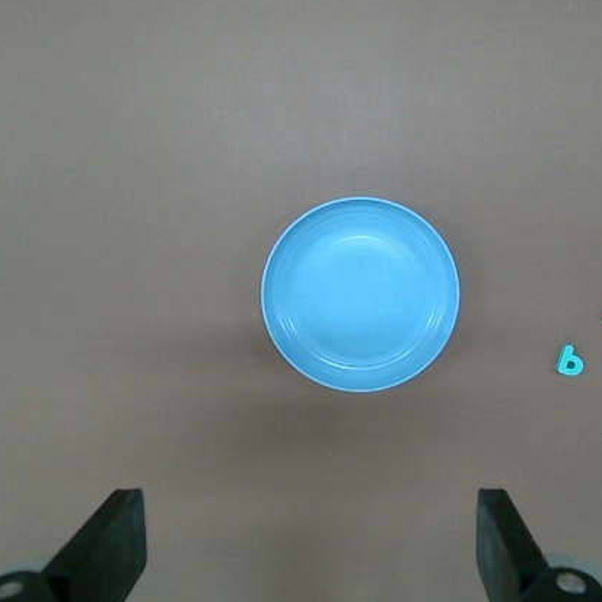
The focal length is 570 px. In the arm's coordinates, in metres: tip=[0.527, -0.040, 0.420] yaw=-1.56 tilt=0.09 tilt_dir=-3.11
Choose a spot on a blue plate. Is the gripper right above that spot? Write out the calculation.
Blue plate: at (362, 287)
Going straight down, the gripper lands at: (337, 276)
Gap right in the image ≈ 0.025 m
Gap up in the image ≈ -0.012 m
Image right, in the arm's axes = (cos(yaw), sin(yaw)) = (cos(-1.56), sin(-1.56)) = (0.011, -1.000)
Image up, in the arm's axes = (-sin(yaw), cos(yaw)) = (1.000, 0.011)
Move = gap right × image right + gap up × image up = 0.025 × (0.011, -1.000) + (-0.012) × (1.000, 0.011) = (-0.012, -0.025) m
Goal = tip + move = (0.527, -0.040) + (-0.012, -0.025) = (0.515, -0.065) m
Length of the move = √((-0.012)² + (-0.025)²) = 0.028 m
Lined up (within 0.02 m)? 0.028 ≥ 0.02, so no
